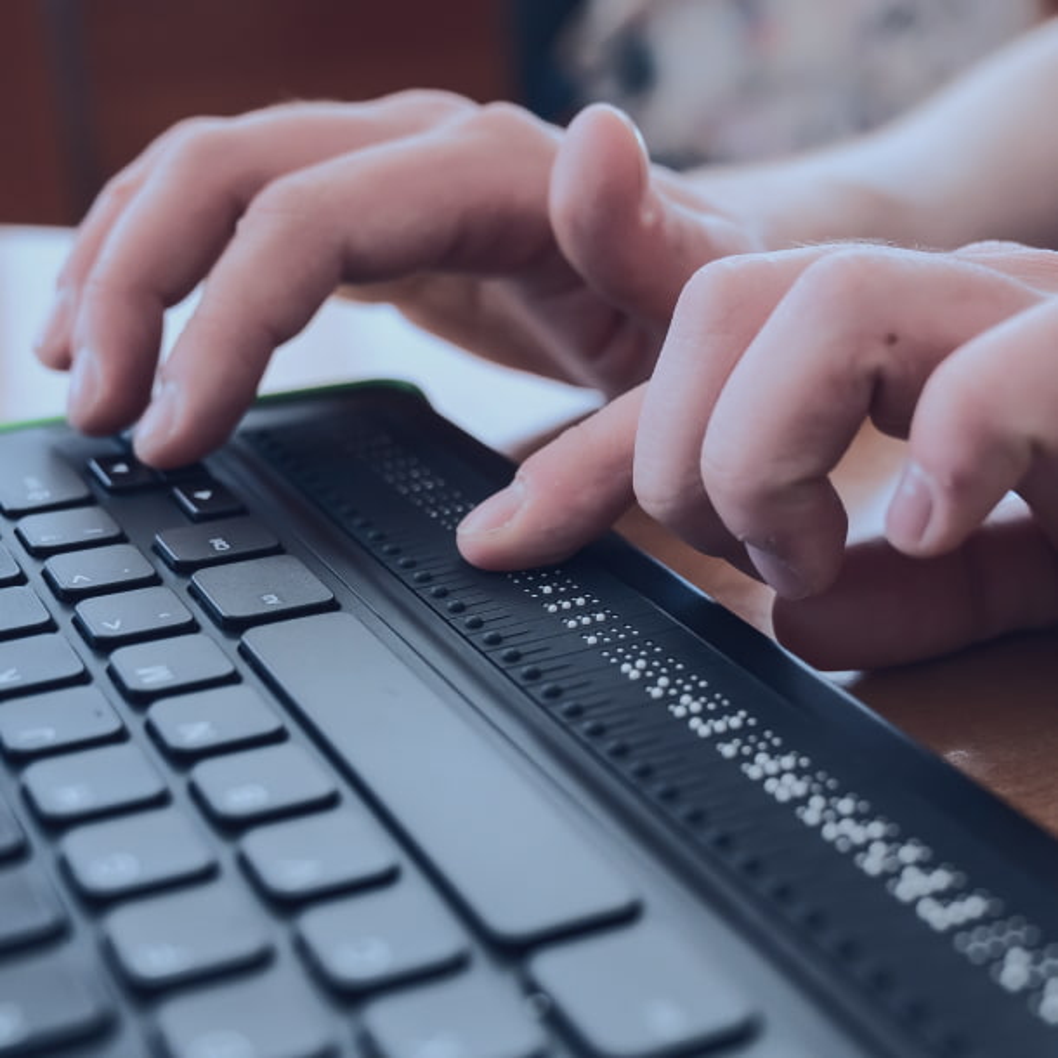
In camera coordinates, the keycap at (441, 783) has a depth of 25 centimeters.
